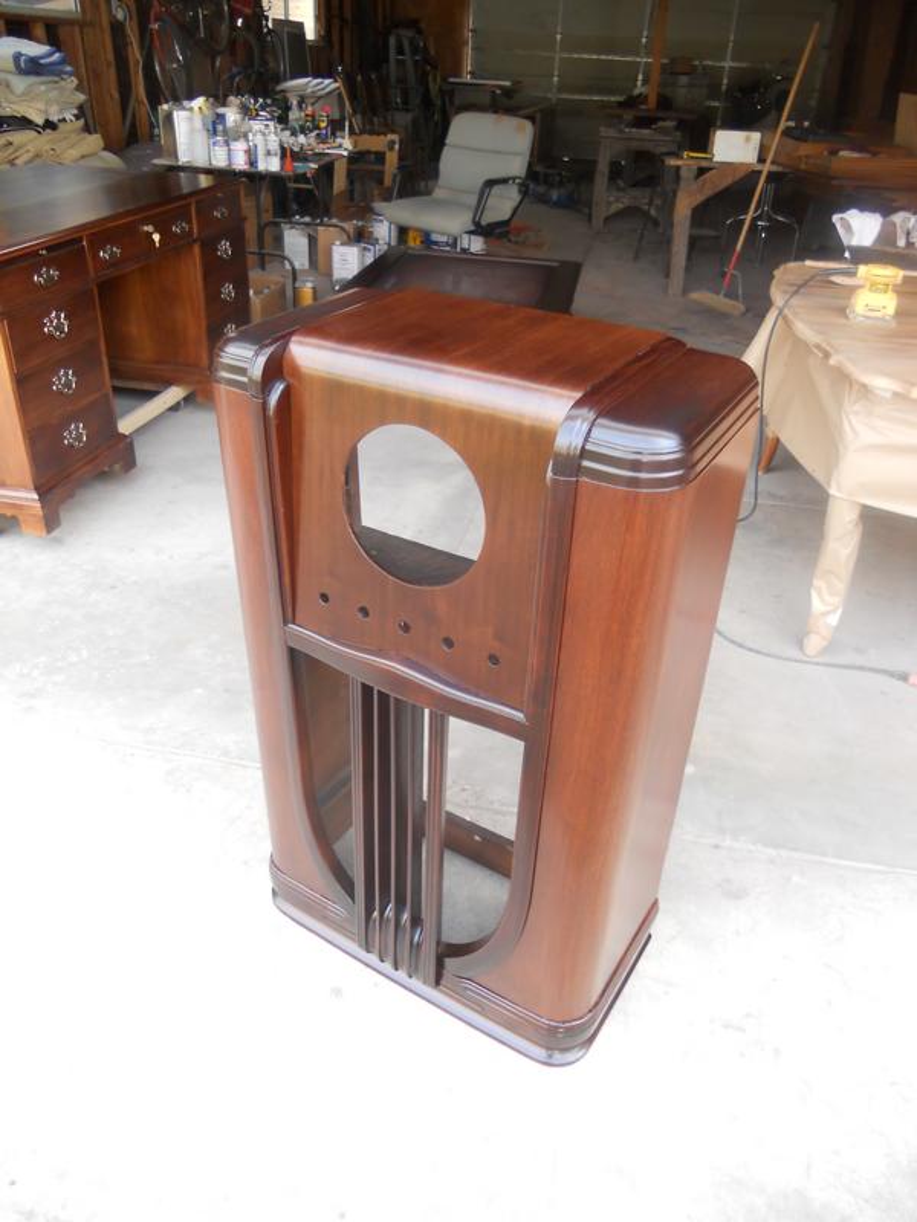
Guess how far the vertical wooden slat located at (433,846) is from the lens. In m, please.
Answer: 1.798
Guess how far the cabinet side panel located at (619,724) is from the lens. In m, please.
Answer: 1.549
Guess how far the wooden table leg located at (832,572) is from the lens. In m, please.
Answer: 2.664
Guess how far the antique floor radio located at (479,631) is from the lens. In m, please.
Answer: 1.579
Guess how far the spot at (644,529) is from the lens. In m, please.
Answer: 1.431
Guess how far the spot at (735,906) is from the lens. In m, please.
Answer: 2.174
